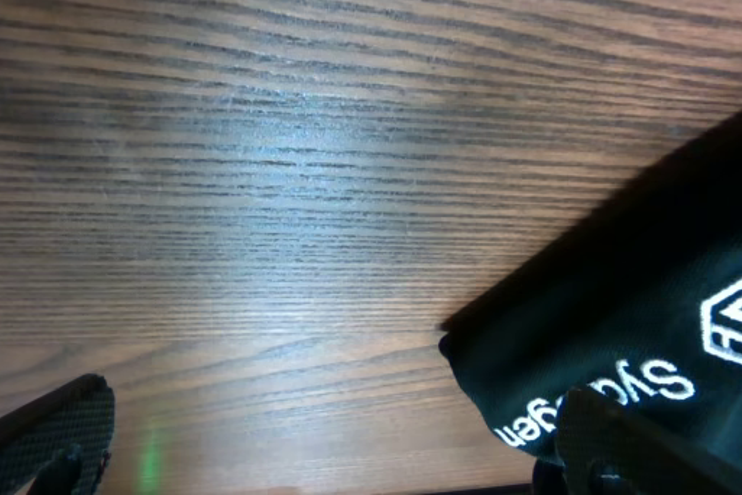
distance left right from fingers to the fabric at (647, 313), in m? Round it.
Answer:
right: 0.08 meters
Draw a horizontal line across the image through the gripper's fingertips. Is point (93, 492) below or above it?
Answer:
below
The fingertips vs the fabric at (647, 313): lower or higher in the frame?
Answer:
lower
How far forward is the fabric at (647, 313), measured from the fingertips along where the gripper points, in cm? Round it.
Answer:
roughly 3 centimeters
